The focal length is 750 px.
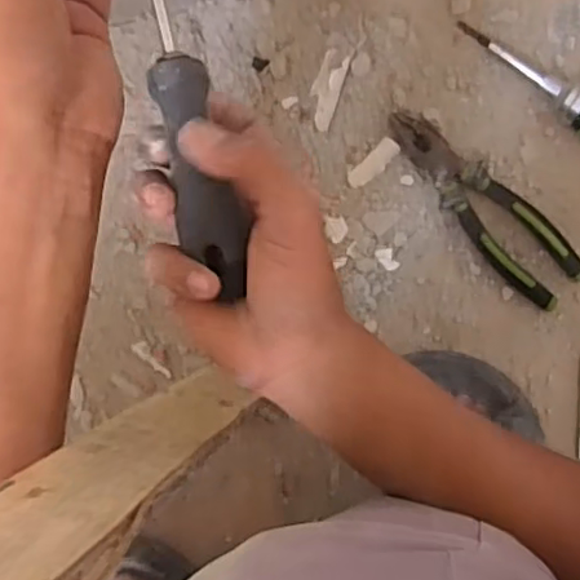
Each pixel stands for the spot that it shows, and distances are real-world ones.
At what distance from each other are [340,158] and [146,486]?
349 millimetres

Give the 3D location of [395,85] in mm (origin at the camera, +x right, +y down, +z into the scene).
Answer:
(82, -157, 582)

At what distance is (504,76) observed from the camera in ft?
1.867

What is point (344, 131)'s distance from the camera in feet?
1.947

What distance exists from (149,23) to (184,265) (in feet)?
1.114

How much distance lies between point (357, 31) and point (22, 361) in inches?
14.64

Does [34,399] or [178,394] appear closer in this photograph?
[34,399]

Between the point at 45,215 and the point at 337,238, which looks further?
the point at 337,238

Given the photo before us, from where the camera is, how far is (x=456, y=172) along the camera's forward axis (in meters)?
0.570

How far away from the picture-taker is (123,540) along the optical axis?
0.281 meters

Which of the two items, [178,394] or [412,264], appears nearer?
[178,394]

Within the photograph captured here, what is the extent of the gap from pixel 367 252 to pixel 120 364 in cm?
22.5

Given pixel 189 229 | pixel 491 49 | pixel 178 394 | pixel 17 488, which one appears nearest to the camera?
pixel 17 488

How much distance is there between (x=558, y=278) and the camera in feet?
1.904

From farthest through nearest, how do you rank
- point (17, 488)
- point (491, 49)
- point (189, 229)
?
point (491, 49), point (189, 229), point (17, 488)

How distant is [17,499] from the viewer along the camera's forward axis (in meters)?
0.289

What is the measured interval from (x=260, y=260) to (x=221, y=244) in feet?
0.062

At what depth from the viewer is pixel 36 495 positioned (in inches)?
11.62

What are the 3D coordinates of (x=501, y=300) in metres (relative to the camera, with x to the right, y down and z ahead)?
(0.169, 0.008, 0.591)

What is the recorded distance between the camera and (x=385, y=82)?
0.583 m

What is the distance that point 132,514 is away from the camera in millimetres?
293

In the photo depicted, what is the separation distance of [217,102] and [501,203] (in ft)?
0.929

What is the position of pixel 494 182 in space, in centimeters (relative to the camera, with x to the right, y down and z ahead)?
(15.6, -8.2, 56.8)
